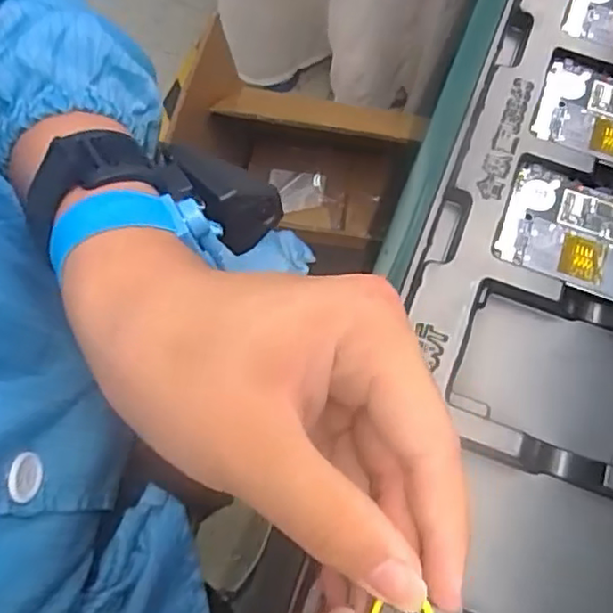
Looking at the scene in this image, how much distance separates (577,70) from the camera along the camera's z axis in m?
0.365

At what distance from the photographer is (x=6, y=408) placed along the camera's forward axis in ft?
0.914

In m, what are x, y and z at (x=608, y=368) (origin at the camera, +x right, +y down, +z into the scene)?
(0.170, 0.033, 0.333)

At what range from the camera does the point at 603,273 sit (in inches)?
12.84

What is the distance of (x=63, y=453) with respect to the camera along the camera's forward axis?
0.318m

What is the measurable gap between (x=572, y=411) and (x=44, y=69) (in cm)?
31.8

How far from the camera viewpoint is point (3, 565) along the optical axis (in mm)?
297

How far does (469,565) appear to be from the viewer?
0.304 m

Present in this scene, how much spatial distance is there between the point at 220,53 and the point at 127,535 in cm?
63.2

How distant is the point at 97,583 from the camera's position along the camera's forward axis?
0.429 metres

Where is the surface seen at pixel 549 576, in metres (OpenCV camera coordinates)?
(0.119, 0.126, 0.303)

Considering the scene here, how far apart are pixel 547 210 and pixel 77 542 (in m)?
0.299

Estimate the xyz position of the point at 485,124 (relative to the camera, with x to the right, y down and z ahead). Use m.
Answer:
(0.109, -0.110, 0.352)

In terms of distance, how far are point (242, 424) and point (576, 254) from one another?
22.8 cm

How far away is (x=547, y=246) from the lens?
13.10 inches

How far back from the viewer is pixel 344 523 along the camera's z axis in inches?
7.40
